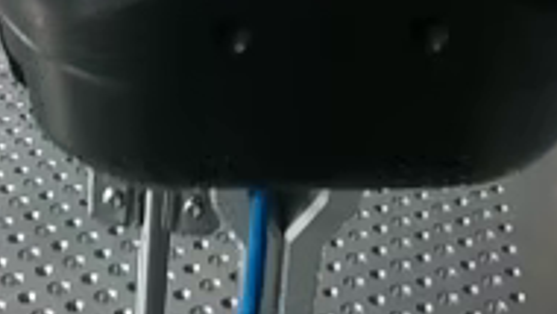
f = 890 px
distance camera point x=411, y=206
0.451 m
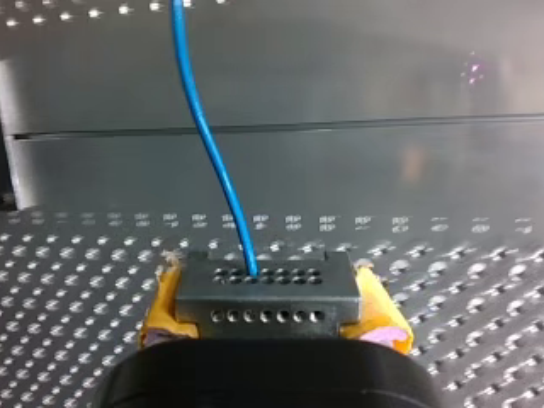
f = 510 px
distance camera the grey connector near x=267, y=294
0.117 m
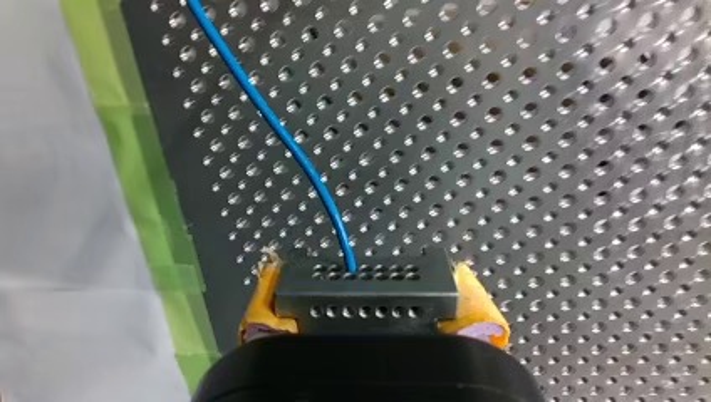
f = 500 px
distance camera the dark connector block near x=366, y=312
0.121 m
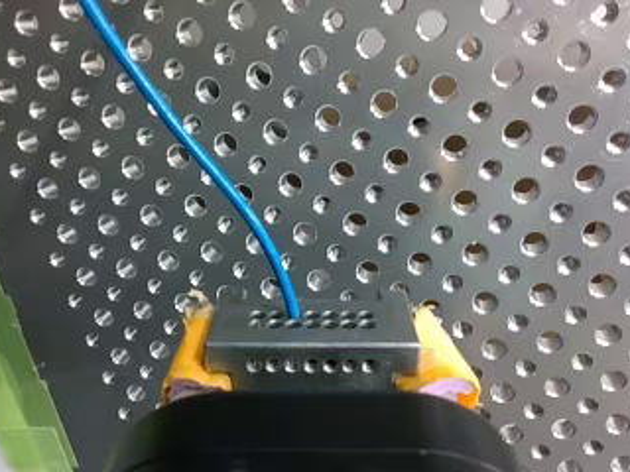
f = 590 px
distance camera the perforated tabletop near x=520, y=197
0.209 m
